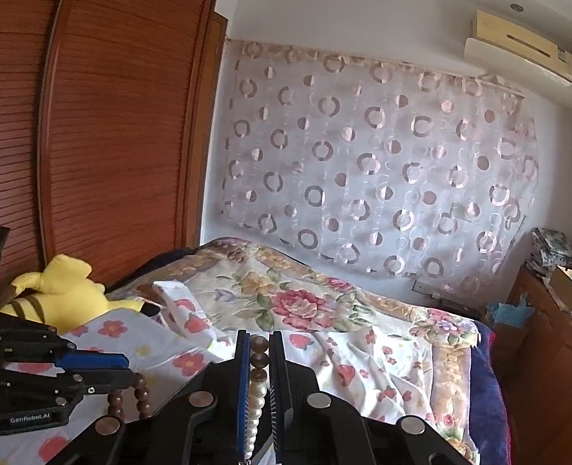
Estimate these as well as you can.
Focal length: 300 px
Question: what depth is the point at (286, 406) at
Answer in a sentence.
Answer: The camera sees the point at (286, 406) at a depth of 0.07 metres.

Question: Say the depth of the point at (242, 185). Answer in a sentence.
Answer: The camera's distance to the point at (242, 185) comes out to 2.32 metres.

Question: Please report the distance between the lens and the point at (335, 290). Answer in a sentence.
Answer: The point at (335, 290) sits 1.35 metres from the camera.

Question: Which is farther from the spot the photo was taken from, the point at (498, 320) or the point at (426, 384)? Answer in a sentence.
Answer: Between the point at (498, 320) and the point at (426, 384), the greater distance from the camera belongs to the point at (498, 320).

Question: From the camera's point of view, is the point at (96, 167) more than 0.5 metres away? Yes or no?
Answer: Yes.

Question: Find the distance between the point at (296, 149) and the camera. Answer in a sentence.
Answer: The range from the camera to the point at (296, 149) is 2.10 metres.

